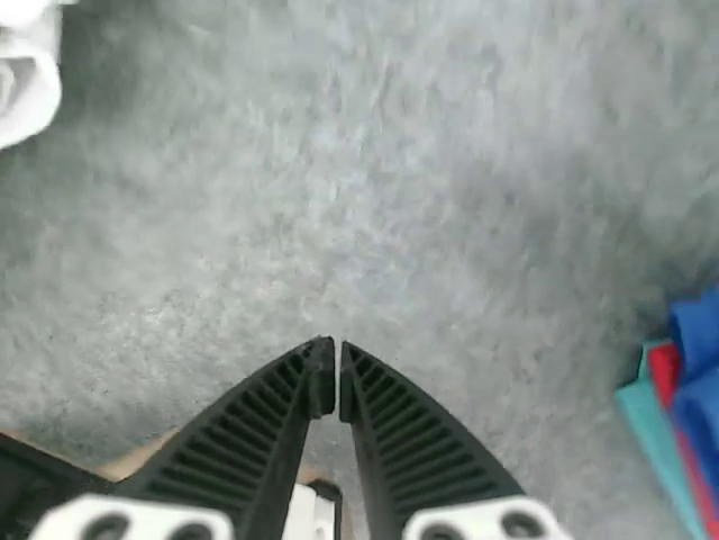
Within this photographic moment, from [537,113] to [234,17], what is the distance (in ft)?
0.398

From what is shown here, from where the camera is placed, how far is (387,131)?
201 mm

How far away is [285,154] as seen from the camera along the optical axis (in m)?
0.202

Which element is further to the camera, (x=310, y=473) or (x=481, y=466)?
(x=310, y=473)

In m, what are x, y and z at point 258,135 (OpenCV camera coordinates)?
(-0.044, -0.053, 0.199)

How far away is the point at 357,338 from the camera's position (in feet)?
0.743

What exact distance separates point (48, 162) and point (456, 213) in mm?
164

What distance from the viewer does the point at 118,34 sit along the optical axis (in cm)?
18.7

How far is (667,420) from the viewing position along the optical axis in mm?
219

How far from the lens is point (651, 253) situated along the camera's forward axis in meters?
0.221

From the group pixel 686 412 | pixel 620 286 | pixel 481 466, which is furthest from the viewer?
pixel 620 286

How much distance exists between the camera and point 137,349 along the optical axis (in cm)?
22.4

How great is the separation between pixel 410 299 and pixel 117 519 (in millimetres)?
162

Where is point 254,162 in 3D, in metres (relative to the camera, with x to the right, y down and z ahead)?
(-0.046, -0.043, 0.202)

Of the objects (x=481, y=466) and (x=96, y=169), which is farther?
(x=96, y=169)

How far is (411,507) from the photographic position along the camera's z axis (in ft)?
0.267

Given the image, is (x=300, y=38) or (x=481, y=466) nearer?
(x=481, y=466)

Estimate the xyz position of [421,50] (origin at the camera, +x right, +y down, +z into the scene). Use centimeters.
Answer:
(1.9, -8.4, 19.3)

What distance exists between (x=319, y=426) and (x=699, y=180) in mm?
197

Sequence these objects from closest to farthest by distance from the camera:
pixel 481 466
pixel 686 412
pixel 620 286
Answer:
pixel 481 466 < pixel 686 412 < pixel 620 286

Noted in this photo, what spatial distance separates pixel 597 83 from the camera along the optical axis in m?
0.199

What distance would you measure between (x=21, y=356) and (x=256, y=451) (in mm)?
186

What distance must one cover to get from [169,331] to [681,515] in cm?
27.3
